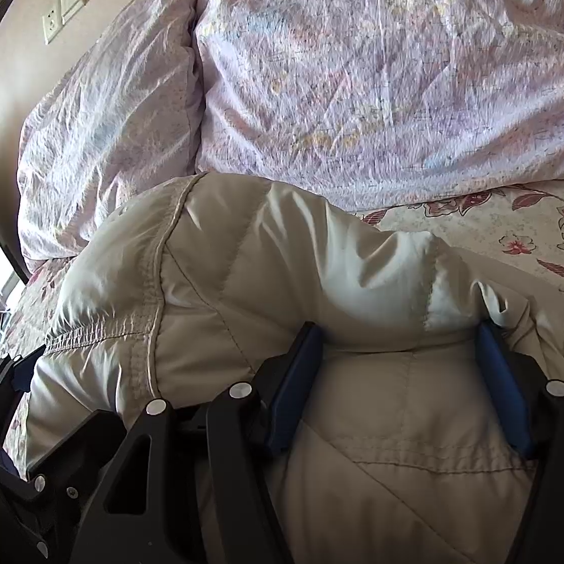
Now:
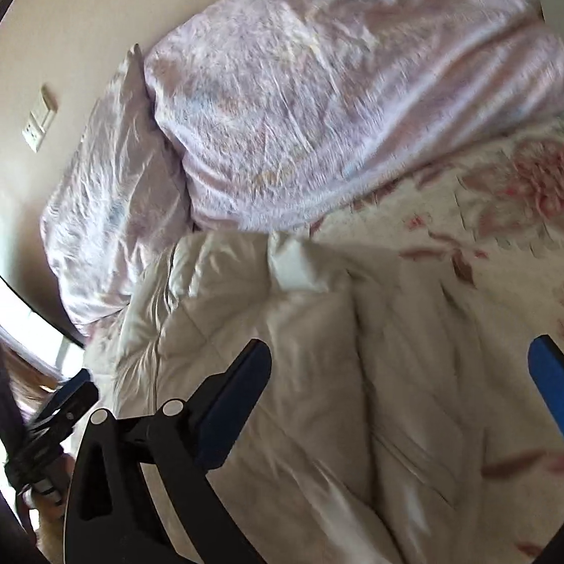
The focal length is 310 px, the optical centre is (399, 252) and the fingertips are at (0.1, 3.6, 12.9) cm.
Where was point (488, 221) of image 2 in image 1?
out of view
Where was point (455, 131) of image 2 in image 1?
[563, 158]
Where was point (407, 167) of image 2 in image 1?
[506, 180]
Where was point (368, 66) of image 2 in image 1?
[496, 52]
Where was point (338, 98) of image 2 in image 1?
[450, 72]
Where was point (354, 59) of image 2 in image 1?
[484, 37]
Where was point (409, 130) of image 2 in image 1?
[518, 138]
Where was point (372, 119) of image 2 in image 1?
[478, 112]
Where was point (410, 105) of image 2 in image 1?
[532, 111]
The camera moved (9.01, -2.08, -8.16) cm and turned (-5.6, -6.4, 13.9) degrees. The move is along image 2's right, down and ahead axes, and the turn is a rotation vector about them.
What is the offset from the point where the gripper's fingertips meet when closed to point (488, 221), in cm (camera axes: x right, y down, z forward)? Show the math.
In image 1: out of view, so can't triangulate
Estimated depth ≈ 25.8 cm
Right of the camera ≈ 7.6 cm
Down from the camera ≈ -2.7 cm
Offset = (right, down, depth) − fingertips = (7.6, -2.7, 25.8) − (0.1, 3.6, 12.9) = (7.5, -6.3, 12.9) cm
Between the fingers? no
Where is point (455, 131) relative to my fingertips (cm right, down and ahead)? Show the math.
In image 1: (563, 158)
Lens distortion: too large to triangulate
Estimated depth ≈ 30.2 cm
Right of the camera ≈ 5.8 cm
Down from the camera ≈ -12.6 cm
Offset = (right, down, depth) − fingertips = (5.8, -12.6, 30.2) − (0.1, 3.6, 12.9) = (5.7, -16.2, 17.3) cm
Between the fingers? no
